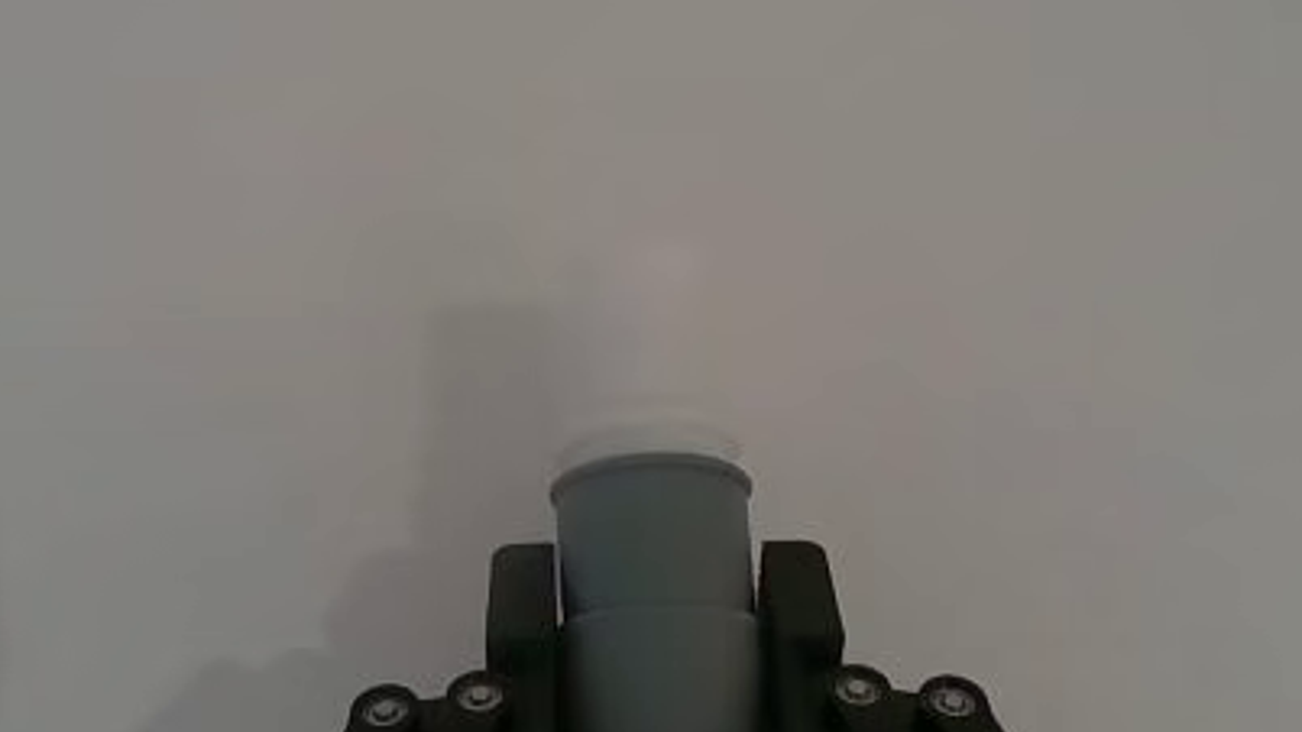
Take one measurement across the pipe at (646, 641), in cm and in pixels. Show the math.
Physical size: about 2.3 cm
Endpoints: (566, 646), (760, 636)
Apparent size = sqrt((760 - 566)^2 + (646 - 636)^2) = 194 px
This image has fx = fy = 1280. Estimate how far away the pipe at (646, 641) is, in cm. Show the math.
Depth = focal length * physical size / apparent size = 1280 * 2.3 / 194 = 15.2 cm
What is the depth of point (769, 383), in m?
0.20
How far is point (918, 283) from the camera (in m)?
0.20
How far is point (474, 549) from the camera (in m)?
0.20
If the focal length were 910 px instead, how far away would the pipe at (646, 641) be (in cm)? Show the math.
Depth = focal length * physical size / apparent size = 910 * 2.3 / 194 = 10.8 cm
